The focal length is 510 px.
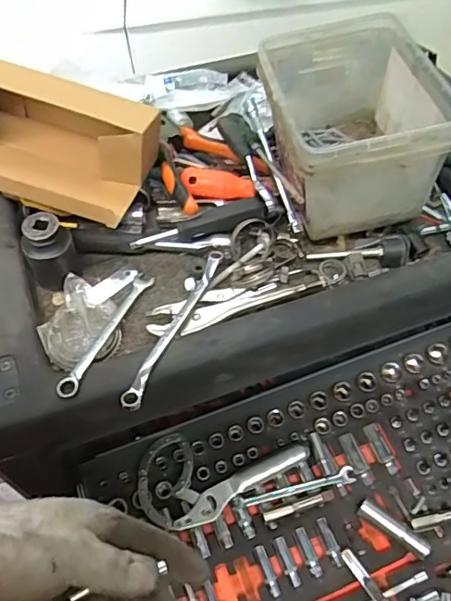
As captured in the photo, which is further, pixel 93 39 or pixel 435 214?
pixel 93 39

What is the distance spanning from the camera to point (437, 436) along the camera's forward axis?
0.588 metres

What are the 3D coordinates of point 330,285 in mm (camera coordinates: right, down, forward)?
(107, -15, 527)

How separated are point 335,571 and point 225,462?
15.9 cm

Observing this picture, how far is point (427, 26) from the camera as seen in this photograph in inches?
41.09

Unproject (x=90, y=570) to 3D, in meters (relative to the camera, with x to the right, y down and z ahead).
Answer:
(-0.086, 0.173, 0.325)

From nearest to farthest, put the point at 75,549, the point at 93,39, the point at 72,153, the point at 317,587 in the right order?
the point at 75,549, the point at 317,587, the point at 72,153, the point at 93,39

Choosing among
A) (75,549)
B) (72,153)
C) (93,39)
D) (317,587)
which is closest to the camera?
(75,549)

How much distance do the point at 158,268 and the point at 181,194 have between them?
0.082 meters

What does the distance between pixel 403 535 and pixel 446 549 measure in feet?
0.166

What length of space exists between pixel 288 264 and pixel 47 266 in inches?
9.82

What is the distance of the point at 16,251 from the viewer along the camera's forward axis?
0.546 meters

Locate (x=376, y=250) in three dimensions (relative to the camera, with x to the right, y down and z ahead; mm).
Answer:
(161, -53, 547)

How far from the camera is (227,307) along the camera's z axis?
0.513 meters

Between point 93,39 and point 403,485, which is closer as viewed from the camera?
point 403,485

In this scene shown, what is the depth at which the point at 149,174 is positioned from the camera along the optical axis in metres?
0.585

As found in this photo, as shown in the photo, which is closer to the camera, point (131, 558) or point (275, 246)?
point (131, 558)

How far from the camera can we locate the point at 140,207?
0.574m

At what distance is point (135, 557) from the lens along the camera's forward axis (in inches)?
13.88

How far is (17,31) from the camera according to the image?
3.805ft

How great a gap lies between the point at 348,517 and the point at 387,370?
183mm

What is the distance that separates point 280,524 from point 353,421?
0.144 metres

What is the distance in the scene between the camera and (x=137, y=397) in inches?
17.66
